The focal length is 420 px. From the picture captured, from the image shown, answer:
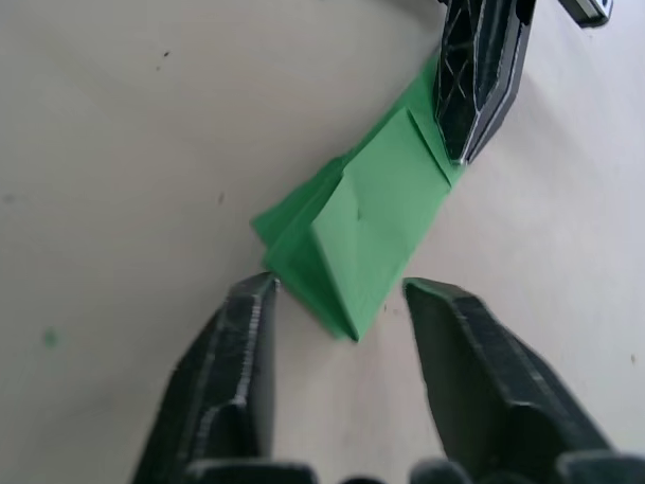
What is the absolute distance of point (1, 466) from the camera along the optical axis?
76mm

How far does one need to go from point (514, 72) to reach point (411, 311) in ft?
0.328

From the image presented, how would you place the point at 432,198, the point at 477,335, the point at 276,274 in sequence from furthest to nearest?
the point at 432,198, the point at 276,274, the point at 477,335

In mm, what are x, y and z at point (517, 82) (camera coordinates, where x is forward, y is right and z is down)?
(150, 71, -58)

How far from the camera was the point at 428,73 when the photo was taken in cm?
16.4

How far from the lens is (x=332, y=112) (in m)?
0.144

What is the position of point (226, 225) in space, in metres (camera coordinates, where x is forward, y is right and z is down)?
(0.113, -0.026, -0.005)

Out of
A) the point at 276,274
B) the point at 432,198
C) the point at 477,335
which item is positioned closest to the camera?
the point at 477,335

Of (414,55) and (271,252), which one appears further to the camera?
(414,55)

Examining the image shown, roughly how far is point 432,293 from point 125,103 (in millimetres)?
90

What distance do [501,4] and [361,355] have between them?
4.91 inches

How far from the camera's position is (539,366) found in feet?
0.216

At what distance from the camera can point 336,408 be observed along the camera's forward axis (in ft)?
0.380

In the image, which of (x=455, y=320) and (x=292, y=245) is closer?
(x=455, y=320)

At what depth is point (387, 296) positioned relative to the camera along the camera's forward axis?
0.127m

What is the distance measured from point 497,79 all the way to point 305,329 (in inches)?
4.17

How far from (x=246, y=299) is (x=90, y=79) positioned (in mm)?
72

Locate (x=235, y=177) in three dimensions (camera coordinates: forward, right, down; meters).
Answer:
(0.118, -0.025, -0.018)

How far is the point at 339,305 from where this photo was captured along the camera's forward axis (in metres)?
0.116

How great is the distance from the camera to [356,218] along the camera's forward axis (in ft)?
0.405

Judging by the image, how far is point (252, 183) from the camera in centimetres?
12.1
